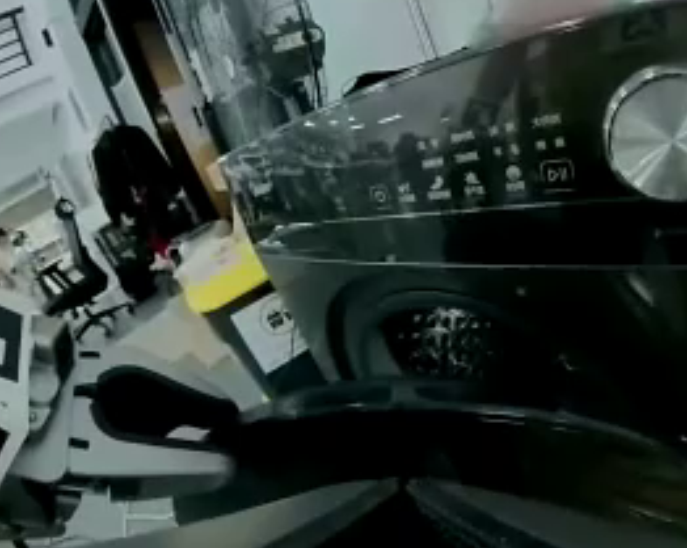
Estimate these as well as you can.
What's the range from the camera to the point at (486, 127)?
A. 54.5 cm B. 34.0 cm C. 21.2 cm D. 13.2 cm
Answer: C
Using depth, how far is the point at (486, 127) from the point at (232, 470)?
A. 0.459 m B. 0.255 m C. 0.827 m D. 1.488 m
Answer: B
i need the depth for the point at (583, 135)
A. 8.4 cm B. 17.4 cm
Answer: B
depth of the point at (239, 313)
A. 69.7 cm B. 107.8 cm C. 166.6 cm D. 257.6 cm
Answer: B
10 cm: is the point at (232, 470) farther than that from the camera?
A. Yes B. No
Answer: A
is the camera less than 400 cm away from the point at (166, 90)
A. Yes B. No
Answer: A
